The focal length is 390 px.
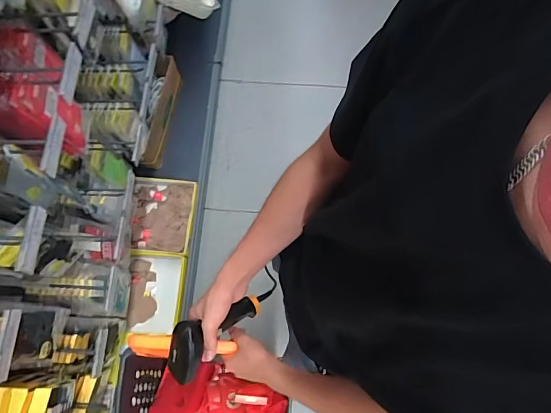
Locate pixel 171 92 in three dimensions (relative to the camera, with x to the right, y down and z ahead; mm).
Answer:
(-387, -424, 1467)

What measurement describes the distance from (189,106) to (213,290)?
1.228 m

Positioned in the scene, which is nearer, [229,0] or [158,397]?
[158,397]

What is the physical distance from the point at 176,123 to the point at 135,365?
1029 millimetres

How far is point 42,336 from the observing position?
29.97 inches

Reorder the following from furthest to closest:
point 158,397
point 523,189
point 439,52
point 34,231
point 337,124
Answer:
point 158,397 > point 34,231 > point 337,124 > point 439,52 > point 523,189

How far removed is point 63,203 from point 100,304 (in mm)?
284

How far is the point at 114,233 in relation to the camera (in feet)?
3.702

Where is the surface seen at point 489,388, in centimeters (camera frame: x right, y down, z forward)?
(13.1, 11.1, 24.1)

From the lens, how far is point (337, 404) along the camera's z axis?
1.583ft

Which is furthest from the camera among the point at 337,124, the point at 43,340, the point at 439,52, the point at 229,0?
the point at 229,0

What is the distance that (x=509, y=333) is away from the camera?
21.7 cm

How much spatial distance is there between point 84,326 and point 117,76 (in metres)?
0.695

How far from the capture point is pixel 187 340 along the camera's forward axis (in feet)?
1.950

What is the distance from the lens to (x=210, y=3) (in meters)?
1.458

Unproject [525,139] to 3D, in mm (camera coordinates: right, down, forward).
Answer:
(132, -35, 208)

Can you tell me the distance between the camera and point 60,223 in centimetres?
103.1

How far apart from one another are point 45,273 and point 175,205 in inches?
25.49

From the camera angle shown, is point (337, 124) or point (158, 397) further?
point (158, 397)

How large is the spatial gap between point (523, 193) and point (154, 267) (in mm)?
1358

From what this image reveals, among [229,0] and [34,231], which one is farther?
[229,0]

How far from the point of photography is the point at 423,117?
0.262 meters

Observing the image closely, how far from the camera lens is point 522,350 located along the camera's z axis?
0.700 feet
